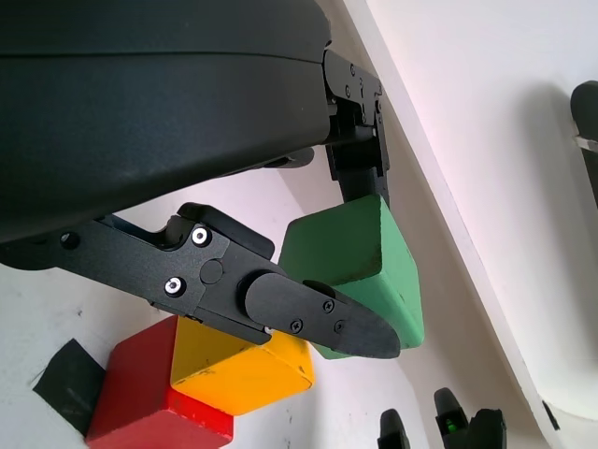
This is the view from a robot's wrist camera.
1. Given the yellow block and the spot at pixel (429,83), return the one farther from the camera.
The spot at pixel (429,83).
